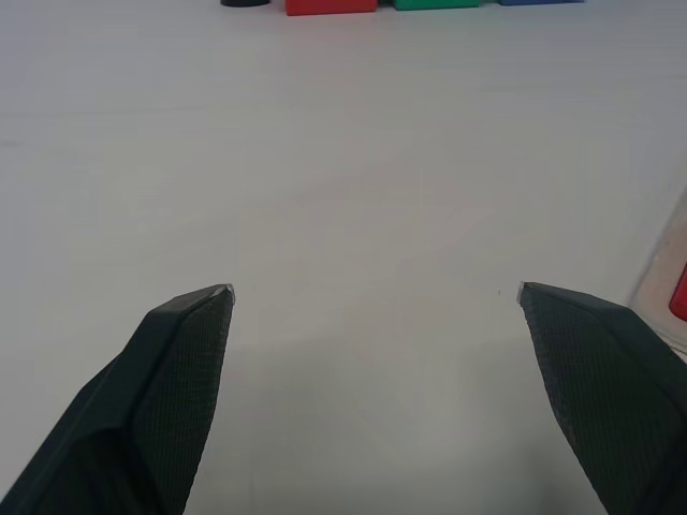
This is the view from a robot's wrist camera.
Comparing pixel [629, 302] with pixel [631, 392], the object at greater depth is pixel [629, 302].
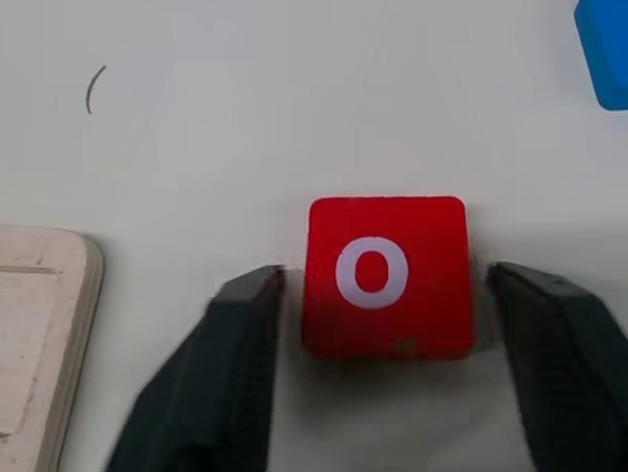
Comparing pixel [431, 243] with pixel [586, 112], the object at greater depth is pixel [586, 112].
